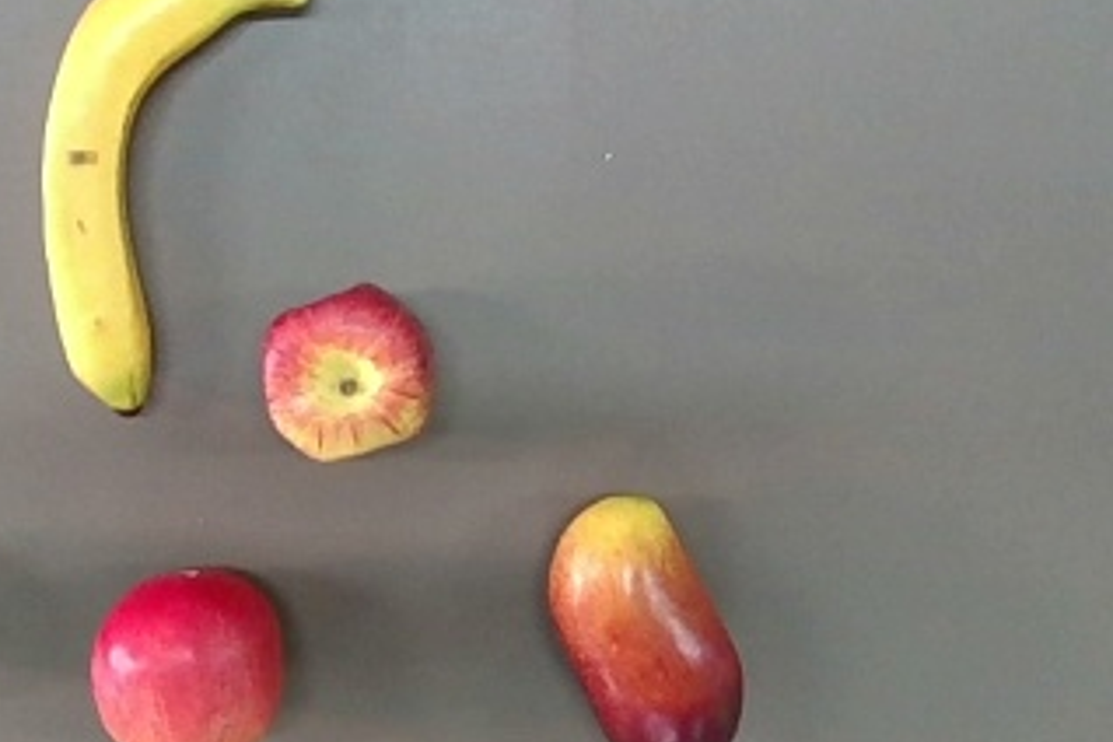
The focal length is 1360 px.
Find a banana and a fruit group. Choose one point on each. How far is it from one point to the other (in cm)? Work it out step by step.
Banana: at (162, 5), depth ≈ 51.8 cm
Fruit group: at (628, 600), depth ≈ 52.4 cm
Difference in the image plane ≈ 29.0 cm
Depth difference = 52.4 - 51.8 = 0.6 cm
Distance = √(difference in the image plane² + depth difference²) = √(29.0² + 0.6²) = 29.0 cm
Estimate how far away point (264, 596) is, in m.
0.567
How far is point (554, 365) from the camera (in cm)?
56.4
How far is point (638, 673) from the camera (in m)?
0.522
